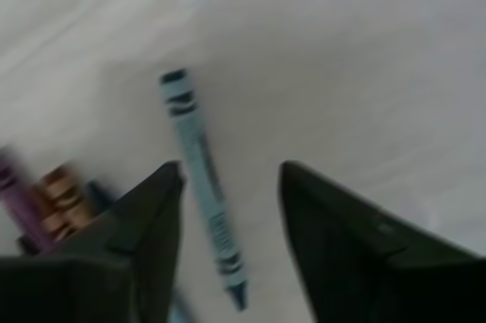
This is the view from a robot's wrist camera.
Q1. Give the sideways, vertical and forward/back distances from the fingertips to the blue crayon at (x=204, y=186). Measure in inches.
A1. Left by 0 in, down by 1 in, forward by 1 in

